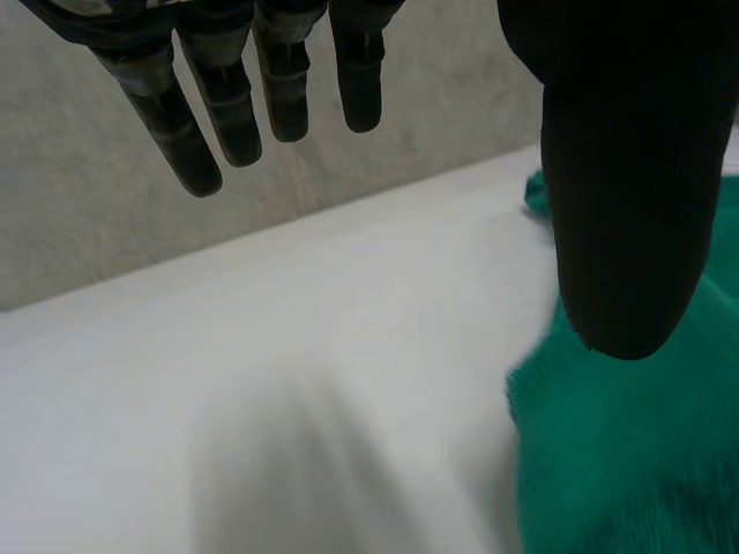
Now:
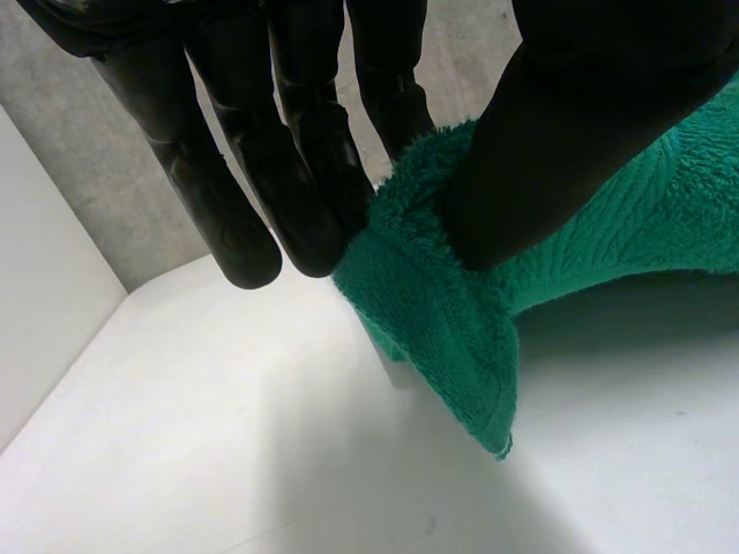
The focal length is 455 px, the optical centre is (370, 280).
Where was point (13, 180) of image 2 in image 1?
out of view
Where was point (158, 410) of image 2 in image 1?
out of view
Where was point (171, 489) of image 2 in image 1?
out of view
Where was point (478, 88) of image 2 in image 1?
[314, 166]
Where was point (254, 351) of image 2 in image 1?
[20, 434]
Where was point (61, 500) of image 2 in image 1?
out of view
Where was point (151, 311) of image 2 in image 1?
out of view
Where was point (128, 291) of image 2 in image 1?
out of view
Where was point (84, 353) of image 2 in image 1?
out of view
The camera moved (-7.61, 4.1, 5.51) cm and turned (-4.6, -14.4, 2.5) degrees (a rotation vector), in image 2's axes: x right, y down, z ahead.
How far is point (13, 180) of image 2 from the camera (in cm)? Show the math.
Same point in image 1: out of view, so can't triangulate
Depth by eye ≈ 52.0 cm
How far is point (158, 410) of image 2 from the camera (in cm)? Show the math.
Same point in image 1: out of view, so can't triangulate
Depth by eye ≈ 31.8 cm
